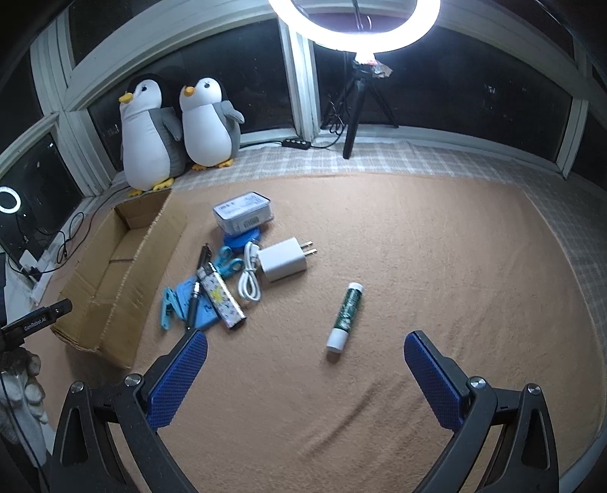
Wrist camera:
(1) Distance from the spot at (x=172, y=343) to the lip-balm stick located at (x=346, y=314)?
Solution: A straight line from the lip-balm stick located at (x=346, y=314) to the spot at (x=172, y=343) would be 192mm long.
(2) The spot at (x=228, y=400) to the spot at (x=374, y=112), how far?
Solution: From the spot at (x=228, y=400) to the spot at (x=374, y=112) it is 598mm.
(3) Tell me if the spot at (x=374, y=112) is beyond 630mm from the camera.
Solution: no
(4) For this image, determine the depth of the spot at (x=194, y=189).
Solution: From the look of it, the spot at (x=194, y=189) is 414mm from the camera.
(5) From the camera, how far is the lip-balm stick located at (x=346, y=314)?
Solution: The z-distance from the camera to the lip-balm stick located at (x=346, y=314) is 208mm.
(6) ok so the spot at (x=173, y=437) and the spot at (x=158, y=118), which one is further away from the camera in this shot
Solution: Looking at the spot at (x=173, y=437) and the spot at (x=158, y=118), the one further back is the spot at (x=158, y=118).
